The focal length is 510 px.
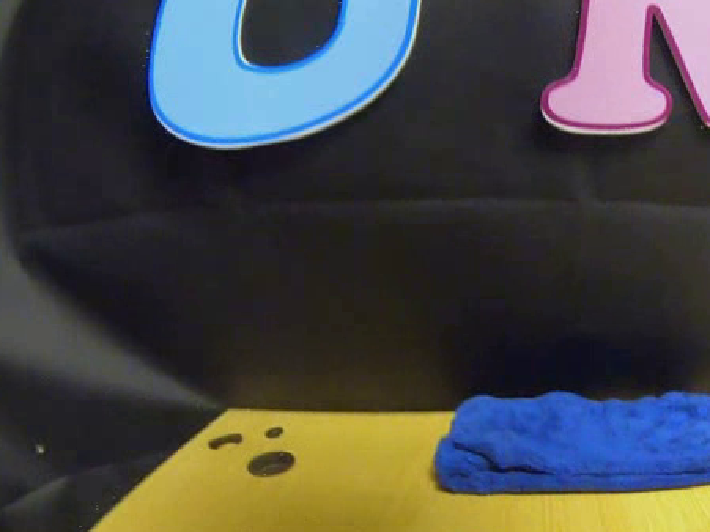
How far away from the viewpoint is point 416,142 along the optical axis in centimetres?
45.9

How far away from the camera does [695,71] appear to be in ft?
1.169

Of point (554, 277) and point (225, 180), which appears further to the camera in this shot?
point (225, 180)

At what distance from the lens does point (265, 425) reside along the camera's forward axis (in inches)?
25.07

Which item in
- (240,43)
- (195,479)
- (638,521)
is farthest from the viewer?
(195,479)

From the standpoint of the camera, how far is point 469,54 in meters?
0.421

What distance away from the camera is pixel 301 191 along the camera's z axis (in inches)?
19.89

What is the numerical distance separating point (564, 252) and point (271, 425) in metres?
0.439

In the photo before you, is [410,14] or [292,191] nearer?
[410,14]

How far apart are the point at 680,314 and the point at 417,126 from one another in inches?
13.67

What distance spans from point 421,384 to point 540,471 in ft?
0.639

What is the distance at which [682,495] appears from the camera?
32.2cm

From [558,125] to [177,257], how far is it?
1.434ft

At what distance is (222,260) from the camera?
560 mm

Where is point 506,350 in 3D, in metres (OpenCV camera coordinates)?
(0.159, 0.102, 0.511)

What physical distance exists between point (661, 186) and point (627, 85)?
0.117 m

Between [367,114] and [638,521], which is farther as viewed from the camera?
[367,114]

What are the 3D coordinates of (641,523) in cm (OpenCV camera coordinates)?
(20.7, 23.6, 30.3)

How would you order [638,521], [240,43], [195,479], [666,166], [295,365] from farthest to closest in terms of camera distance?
[295,365]
[195,479]
[240,43]
[666,166]
[638,521]

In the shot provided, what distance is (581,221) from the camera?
43.8cm

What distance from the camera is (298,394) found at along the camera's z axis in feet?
2.072

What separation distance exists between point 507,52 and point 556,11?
0.209 feet

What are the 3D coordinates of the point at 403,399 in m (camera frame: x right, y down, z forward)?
(0.052, 0.176, 0.582)
